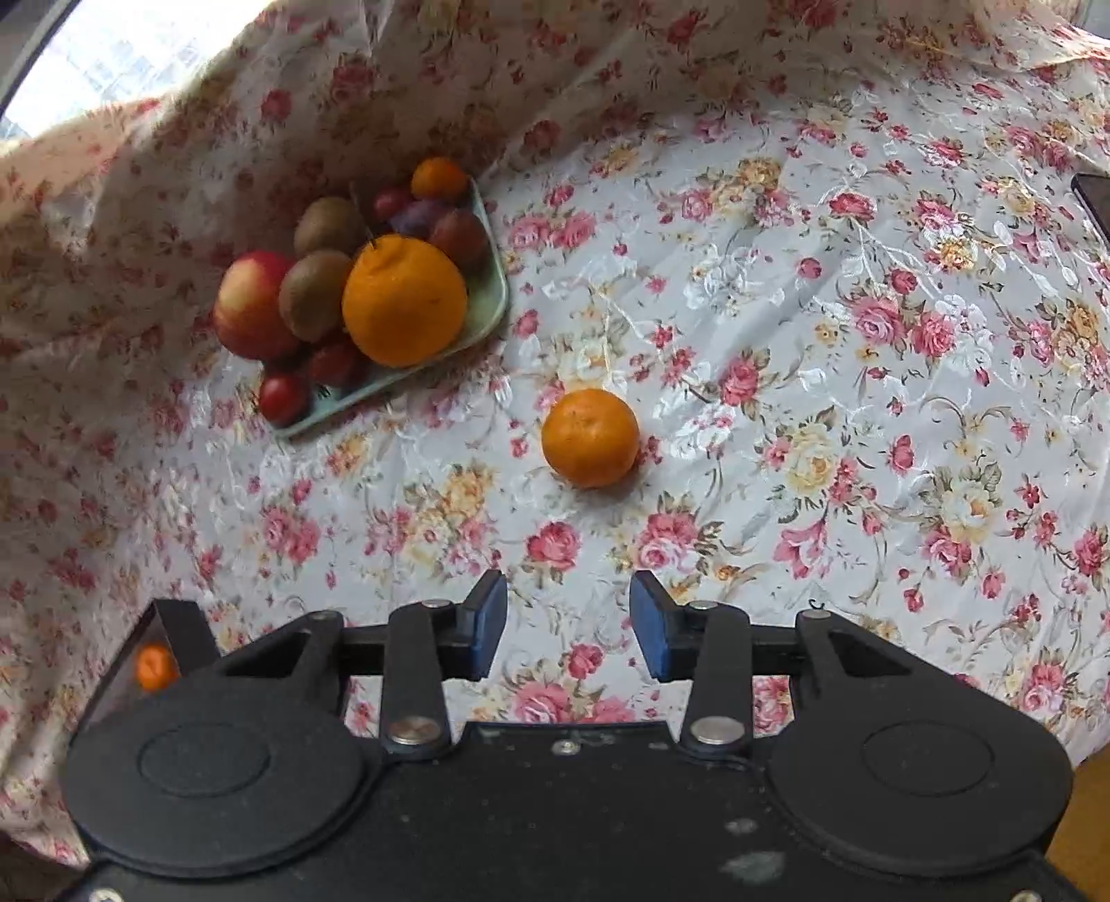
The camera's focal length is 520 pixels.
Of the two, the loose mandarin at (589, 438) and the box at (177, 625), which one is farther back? The box
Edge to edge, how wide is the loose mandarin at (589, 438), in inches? 1.7 inches
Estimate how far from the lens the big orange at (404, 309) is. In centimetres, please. 23.3 centimetres
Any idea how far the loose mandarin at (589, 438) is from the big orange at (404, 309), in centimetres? 11.0 centimetres
